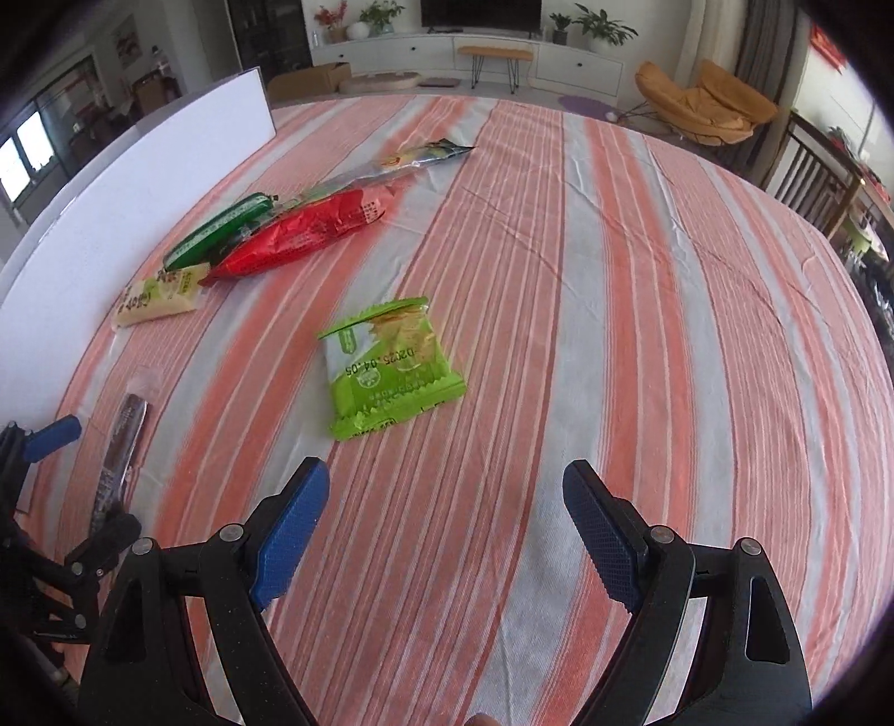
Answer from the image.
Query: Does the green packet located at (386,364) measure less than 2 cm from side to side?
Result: no
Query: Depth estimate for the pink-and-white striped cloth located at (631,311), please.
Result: Close to 16.7 cm.
